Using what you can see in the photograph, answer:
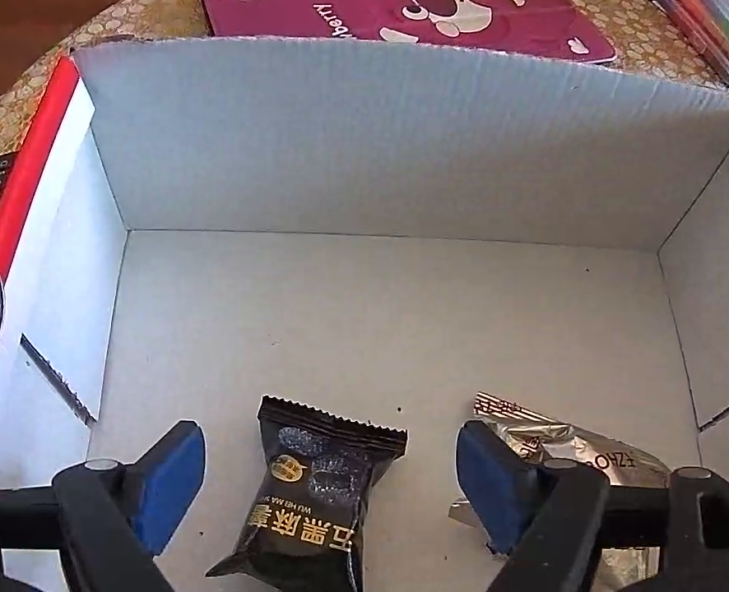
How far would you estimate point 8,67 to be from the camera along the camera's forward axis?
3.534 ft

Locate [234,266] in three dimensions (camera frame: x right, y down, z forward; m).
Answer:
(-0.059, -0.013, 0.276)

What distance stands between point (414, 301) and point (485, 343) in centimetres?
3.7

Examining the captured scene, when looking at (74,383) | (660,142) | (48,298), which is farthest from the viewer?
(660,142)

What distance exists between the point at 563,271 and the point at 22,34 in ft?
4.353

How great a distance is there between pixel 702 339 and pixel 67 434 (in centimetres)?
27.2

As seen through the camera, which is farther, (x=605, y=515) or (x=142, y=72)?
(x=142, y=72)

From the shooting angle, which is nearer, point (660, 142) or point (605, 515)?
point (605, 515)

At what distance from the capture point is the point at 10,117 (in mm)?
317

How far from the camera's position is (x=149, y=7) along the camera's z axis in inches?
14.91

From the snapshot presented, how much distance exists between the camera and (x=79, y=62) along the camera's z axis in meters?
0.196

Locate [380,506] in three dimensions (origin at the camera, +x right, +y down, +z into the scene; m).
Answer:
(0.007, 0.081, 0.229)

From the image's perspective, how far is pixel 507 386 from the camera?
25.9cm

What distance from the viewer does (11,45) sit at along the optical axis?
3.647ft

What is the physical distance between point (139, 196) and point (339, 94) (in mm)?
105

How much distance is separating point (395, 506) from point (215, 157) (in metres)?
0.157

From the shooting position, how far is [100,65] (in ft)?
0.653

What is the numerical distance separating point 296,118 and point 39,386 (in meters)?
0.135

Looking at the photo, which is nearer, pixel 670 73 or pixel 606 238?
pixel 606 238

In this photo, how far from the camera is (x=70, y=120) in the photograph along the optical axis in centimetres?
19.1

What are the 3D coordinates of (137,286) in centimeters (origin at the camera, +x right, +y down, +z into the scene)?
(-10.3, -0.4, 26.7)

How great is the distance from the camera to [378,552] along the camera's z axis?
0.719 ft

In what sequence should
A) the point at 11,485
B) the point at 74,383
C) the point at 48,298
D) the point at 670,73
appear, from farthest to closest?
the point at 670,73, the point at 74,383, the point at 48,298, the point at 11,485
